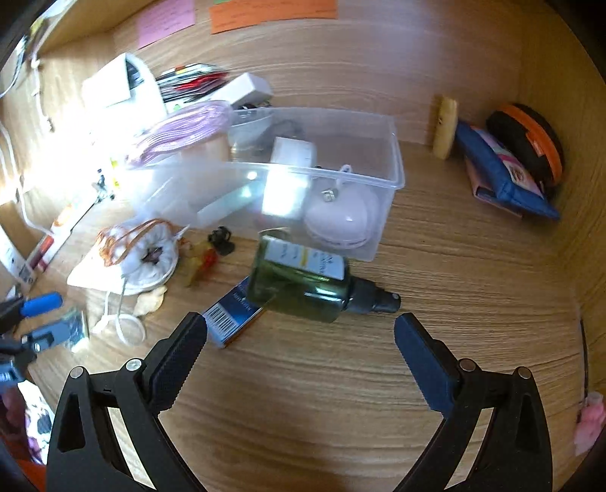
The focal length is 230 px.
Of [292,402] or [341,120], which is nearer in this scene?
[292,402]

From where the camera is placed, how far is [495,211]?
0.21 metres

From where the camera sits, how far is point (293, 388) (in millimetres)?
116

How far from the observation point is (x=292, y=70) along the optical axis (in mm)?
291

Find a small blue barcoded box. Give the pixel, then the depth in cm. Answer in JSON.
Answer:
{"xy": [233, 316], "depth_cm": 14.1}

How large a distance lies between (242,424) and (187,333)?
0.07 metres

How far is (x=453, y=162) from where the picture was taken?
0.962 feet

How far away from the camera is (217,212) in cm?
18.3

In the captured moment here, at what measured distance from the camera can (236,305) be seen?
14.7cm

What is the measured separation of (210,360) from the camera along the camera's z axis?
128 millimetres

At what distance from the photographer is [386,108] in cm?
30.7

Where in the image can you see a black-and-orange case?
(530, 140)

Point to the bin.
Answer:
(390, 151)

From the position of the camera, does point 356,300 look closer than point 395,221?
Yes

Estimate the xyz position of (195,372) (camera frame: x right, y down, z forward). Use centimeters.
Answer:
(-6.6, 7.7, 12.2)

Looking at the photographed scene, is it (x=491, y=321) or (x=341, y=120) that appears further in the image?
(x=341, y=120)

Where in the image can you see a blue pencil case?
(500, 170)

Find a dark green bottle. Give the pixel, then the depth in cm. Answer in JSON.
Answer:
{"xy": [303, 282], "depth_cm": 11.6}

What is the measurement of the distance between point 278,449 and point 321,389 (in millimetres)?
43

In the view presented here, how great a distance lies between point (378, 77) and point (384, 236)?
27.1 centimetres

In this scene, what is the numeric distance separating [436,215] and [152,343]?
276 millimetres

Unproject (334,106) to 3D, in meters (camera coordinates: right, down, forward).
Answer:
(0.055, -0.235, 0.326)
